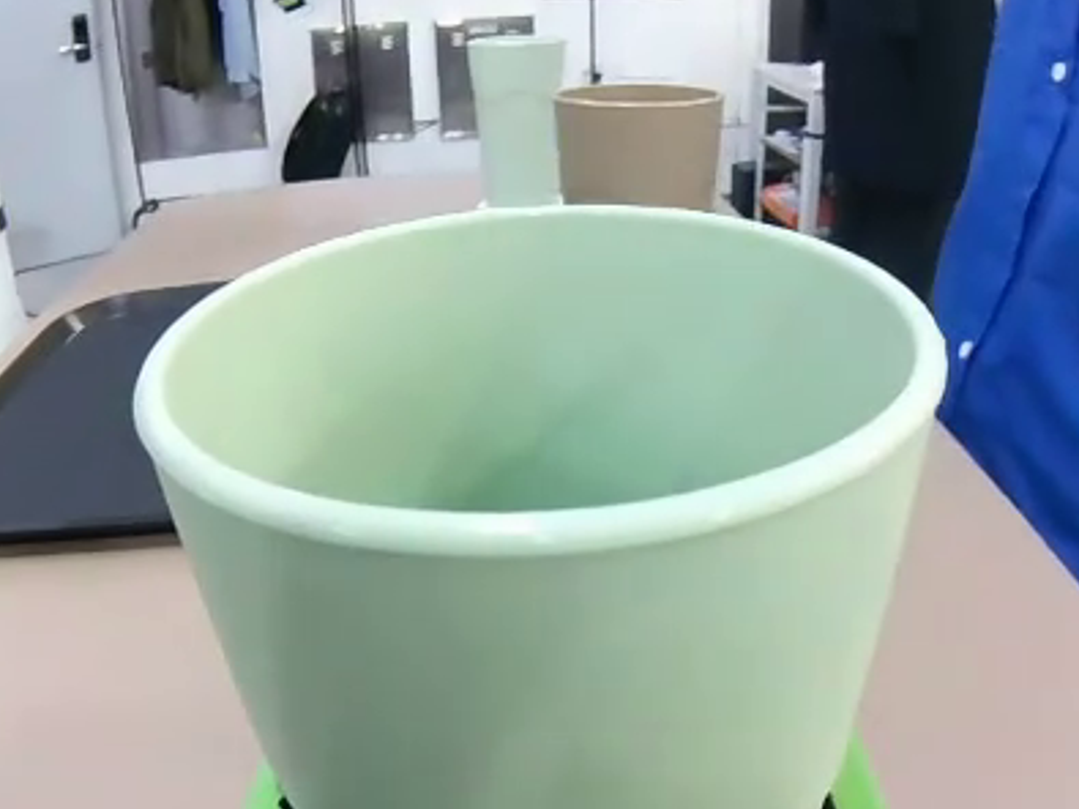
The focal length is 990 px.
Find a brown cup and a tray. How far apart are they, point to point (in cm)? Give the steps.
Brown cup: pixel (635, 140), depth ≈ 44.2 cm
Tray: pixel (45, 463), depth ≈ 48.3 cm
Offset in the image plane ≈ 34.3 cm
Depth offset = 48.3 - 44.2 = 4.1 cm
Total distance = sqrt(offset in the image plane^2 + depth offset^2) = sqrt(34.3^2 + 4.1^2) = 34.5 cm
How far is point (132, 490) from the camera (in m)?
0.451
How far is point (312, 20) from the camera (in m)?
3.711
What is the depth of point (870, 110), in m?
2.049
